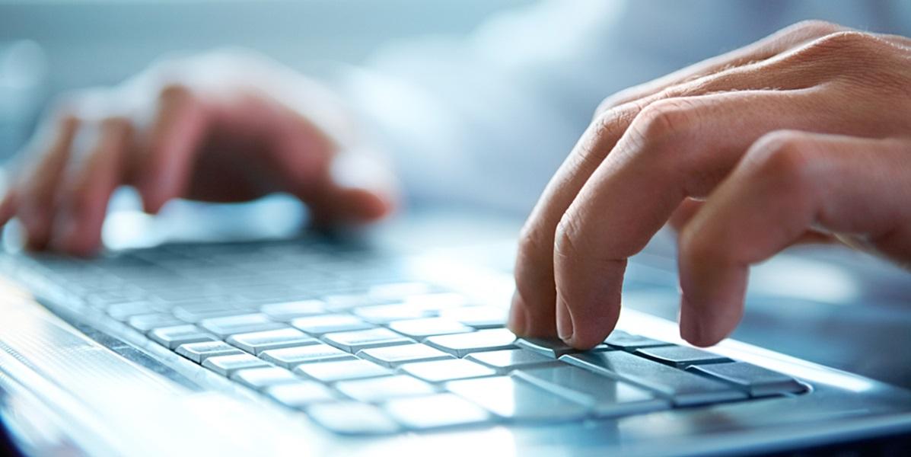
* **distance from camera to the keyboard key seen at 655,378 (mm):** 311
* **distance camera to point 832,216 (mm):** 305
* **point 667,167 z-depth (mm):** 317
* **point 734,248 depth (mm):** 299
